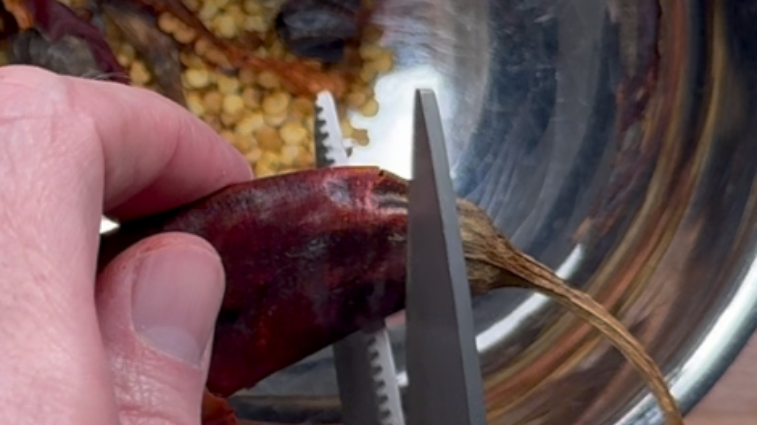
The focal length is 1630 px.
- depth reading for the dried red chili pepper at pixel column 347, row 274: 255 millimetres
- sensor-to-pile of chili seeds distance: 347 millimetres
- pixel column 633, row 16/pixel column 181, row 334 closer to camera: pixel column 181, row 334
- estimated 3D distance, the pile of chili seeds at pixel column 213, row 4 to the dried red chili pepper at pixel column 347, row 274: 110 millimetres
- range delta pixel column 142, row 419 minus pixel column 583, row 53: -125 millimetres
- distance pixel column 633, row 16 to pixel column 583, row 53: 15 millimetres
